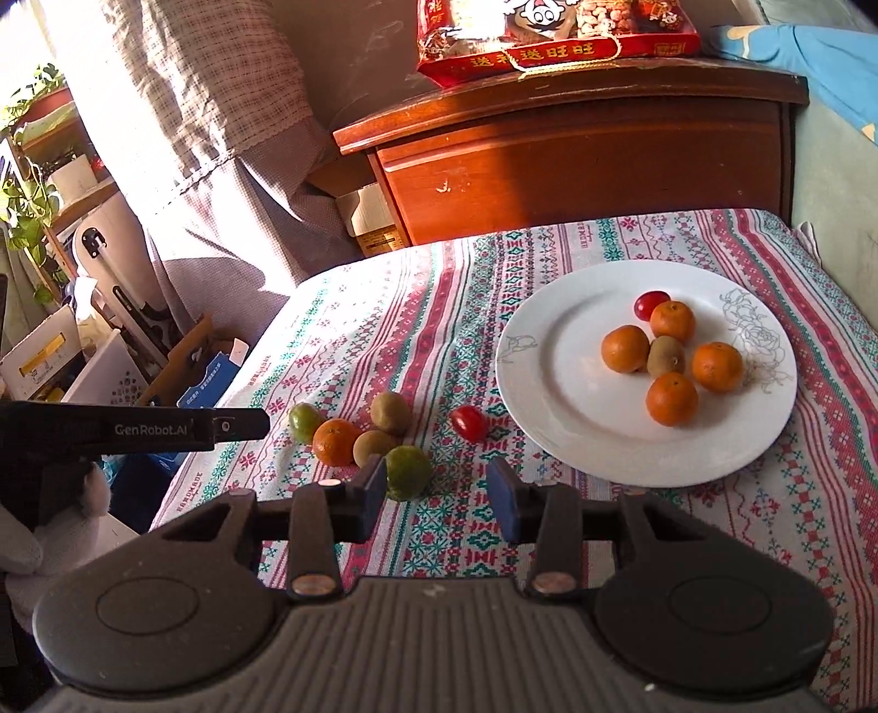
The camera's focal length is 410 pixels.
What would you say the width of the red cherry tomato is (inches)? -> 1.0 inches
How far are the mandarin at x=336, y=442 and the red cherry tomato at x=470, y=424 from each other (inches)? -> 3.4 inches
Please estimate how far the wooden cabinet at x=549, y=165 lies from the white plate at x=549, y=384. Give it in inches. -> 9.4 inches
